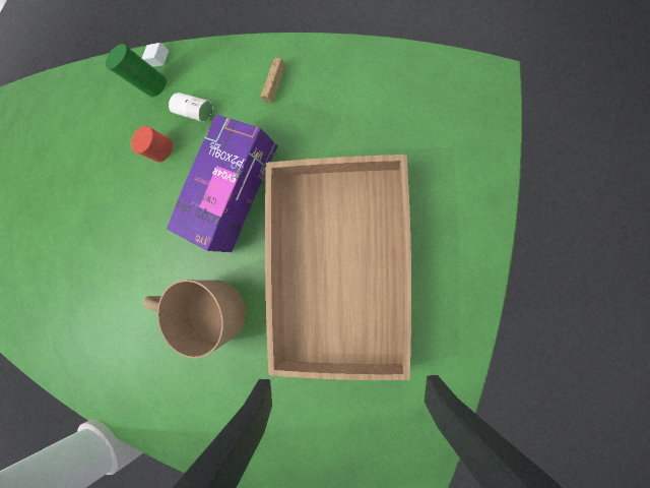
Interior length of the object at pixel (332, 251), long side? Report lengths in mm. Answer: Approximately 189 mm
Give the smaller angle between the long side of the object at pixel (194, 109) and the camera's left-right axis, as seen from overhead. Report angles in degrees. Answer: Approximately 24 deg
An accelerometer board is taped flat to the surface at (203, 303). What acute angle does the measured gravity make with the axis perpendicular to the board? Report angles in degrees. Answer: Approximately 0 deg
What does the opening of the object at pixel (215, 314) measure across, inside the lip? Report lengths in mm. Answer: Approximately 71 mm
